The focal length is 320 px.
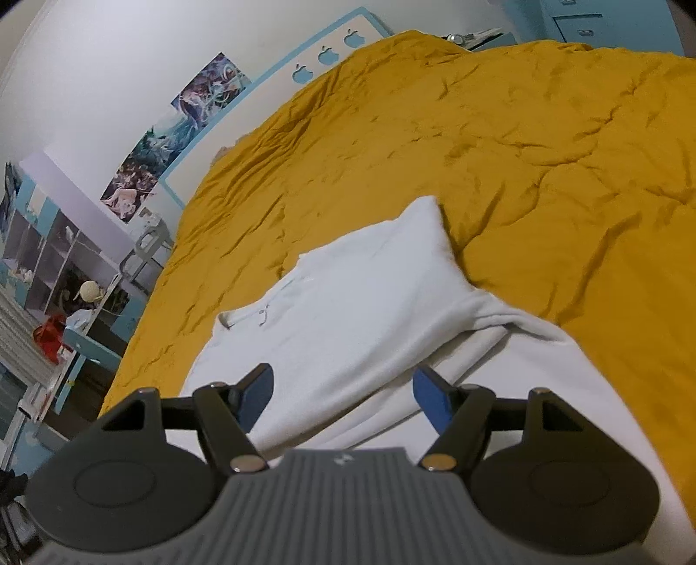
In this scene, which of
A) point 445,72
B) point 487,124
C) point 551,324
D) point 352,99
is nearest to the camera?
point 551,324

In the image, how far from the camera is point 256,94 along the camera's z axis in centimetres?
151.4

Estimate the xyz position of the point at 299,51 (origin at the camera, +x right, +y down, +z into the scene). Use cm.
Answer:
(-26.0, -129.3, 137.4)

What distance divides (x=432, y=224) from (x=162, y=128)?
204.3 cm

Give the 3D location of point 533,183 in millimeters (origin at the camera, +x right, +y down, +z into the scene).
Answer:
(176, -106, 261)

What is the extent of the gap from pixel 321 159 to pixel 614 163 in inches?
32.90

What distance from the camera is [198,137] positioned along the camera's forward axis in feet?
5.426

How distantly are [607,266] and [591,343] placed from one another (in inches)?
2.38

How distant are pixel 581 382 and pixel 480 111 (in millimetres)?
464

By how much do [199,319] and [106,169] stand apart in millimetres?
1936

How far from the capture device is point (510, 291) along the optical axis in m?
0.218

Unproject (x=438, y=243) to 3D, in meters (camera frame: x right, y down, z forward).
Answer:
(0.079, -0.045, 0.275)

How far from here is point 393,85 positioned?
1.026 metres

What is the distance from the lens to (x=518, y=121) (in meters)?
0.345

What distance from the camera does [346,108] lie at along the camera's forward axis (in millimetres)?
1179

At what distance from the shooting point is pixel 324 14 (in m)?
1.255

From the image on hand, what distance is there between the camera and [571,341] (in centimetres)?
16.2

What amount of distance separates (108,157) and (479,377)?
8.113ft

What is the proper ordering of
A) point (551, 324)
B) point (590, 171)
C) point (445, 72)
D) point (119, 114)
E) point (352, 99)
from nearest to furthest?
point (551, 324), point (590, 171), point (445, 72), point (352, 99), point (119, 114)

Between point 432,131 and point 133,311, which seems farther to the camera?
point 133,311

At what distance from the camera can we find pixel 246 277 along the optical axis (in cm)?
61.0

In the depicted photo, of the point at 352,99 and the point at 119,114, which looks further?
the point at 119,114
